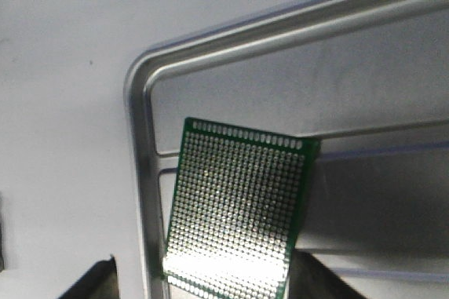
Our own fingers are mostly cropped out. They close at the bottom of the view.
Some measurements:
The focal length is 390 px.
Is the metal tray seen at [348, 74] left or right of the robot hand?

right

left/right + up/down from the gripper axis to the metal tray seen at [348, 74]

right 52 millimeters; up 57 millimeters

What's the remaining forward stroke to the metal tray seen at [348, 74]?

46 millimeters

